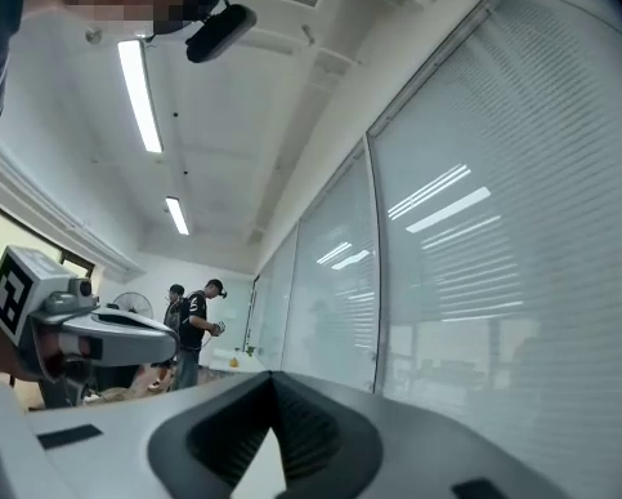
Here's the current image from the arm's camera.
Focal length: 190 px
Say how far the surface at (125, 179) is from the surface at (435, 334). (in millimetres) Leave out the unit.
4776

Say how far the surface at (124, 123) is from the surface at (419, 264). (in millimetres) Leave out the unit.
3691

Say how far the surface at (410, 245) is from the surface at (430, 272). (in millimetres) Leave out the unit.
142

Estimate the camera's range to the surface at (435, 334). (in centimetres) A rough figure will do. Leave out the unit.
50

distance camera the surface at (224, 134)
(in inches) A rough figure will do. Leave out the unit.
91

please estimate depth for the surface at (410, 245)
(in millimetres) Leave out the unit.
702

